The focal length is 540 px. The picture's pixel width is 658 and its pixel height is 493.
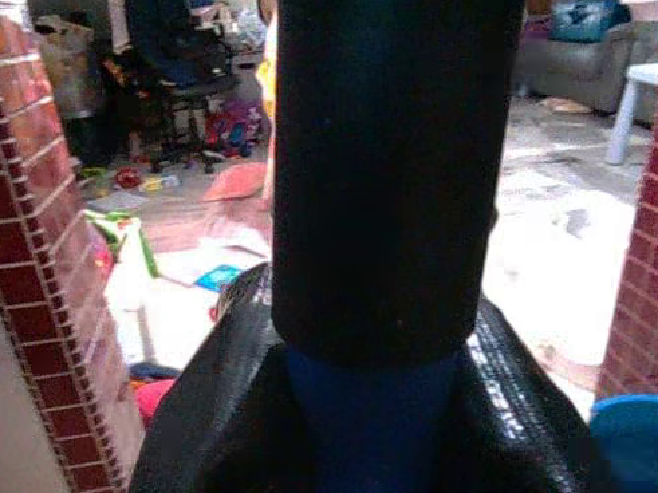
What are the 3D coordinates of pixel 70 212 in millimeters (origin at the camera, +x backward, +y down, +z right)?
(-699, -45, -339)

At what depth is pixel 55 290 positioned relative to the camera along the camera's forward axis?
0.618 meters

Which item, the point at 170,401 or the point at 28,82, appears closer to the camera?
the point at 170,401

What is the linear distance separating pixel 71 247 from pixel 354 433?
2.325 ft

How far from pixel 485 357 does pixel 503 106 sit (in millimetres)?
29

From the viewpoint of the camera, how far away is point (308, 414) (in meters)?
0.062

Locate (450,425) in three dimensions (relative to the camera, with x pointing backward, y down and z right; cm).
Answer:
(-6.4, 2.1, 1.5)

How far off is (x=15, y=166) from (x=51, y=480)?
460 millimetres

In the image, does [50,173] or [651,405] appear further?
[651,405]

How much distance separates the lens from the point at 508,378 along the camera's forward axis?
0.208 feet

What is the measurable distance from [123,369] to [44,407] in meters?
0.185

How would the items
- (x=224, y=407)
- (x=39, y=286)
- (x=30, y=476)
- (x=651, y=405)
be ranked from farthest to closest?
1. (x=651, y=405)
2. (x=30, y=476)
3. (x=39, y=286)
4. (x=224, y=407)

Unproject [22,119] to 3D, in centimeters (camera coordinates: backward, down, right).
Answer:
(-58.1, -13.8, -33.5)

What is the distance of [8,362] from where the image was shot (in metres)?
0.651

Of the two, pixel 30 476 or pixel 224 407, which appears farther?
pixel 30 476

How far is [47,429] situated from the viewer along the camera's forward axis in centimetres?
69.8

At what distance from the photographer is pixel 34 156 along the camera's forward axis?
0.601 metres

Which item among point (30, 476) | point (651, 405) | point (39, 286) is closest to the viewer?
point (39, 286)

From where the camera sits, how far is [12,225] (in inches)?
22.46

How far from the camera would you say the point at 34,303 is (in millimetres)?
613

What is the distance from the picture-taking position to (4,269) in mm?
590

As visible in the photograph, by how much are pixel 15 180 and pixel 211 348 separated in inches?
23.09
